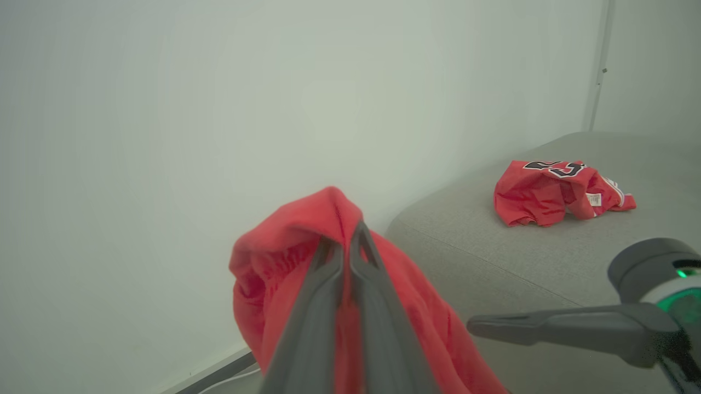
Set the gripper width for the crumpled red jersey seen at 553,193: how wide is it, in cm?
Maybe 9.2 centimetres.
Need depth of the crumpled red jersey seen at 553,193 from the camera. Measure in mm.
Approximately 454 millimetres.
